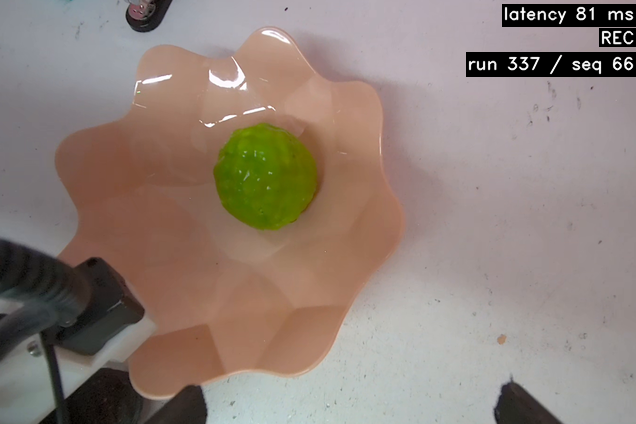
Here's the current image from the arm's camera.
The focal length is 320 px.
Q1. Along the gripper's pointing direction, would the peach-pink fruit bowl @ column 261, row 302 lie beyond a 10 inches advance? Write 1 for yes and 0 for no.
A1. 0

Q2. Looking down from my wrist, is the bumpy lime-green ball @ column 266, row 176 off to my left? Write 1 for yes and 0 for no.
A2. 1

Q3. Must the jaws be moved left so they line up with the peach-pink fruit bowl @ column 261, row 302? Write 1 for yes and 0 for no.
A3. 1

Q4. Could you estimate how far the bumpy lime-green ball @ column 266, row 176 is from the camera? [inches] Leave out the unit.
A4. 8.4

